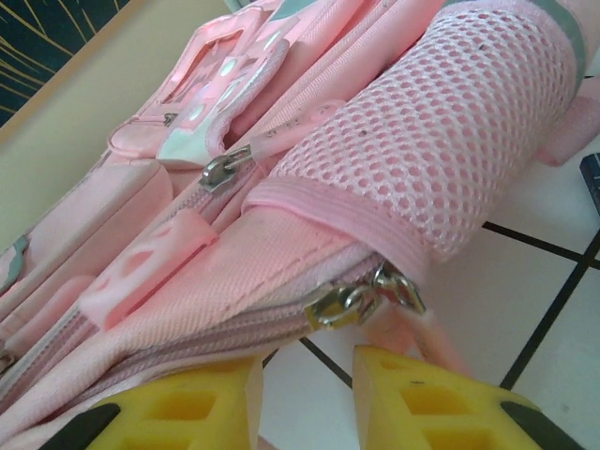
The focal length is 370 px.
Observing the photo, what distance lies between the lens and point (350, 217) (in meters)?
0.086

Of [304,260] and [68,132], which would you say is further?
[68,132]

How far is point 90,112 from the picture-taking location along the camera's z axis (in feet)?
1.617

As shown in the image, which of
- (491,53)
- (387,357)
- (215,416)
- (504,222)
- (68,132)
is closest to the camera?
(215,416)

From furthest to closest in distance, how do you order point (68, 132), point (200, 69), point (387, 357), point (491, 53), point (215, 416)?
point (68, 132)
point (200, 69)
point (491, 53)
point (387, 357)
point (215, 416)

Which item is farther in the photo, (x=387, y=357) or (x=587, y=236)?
(x=587, y=236)

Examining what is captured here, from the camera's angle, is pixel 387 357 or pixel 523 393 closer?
pixel 387 357

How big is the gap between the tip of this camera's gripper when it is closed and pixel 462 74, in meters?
0.089

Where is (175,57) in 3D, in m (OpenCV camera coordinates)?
(-0.178, -0.246, 0.529)

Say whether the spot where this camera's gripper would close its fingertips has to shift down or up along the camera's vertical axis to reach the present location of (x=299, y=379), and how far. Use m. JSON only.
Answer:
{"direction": "down", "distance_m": 0.041}

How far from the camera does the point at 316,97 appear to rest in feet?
0.480

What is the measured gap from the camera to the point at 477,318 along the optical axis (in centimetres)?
15.8

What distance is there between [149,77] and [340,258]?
1.755ft

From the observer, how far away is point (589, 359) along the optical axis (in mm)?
131

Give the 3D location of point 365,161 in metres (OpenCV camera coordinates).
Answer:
(0.017, -0.017, 0.094)

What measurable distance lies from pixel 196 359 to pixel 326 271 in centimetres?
3.4

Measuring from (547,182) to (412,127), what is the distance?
11.6cm

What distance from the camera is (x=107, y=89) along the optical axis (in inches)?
19.57

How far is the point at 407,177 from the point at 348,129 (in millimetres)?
23

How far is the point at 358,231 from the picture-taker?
8.4 cm

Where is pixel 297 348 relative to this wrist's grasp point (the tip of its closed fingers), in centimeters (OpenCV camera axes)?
(-0.3, 2.8, 10.2)

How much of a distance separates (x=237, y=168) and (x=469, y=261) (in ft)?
0.377

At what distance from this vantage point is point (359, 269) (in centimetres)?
8.5

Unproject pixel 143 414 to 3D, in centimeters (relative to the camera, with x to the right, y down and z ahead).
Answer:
(-2.6, 3.1, 6.1)

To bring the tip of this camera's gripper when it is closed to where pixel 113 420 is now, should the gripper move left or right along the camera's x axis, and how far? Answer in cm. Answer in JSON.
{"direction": "left", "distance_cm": 3.2}

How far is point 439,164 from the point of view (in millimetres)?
92
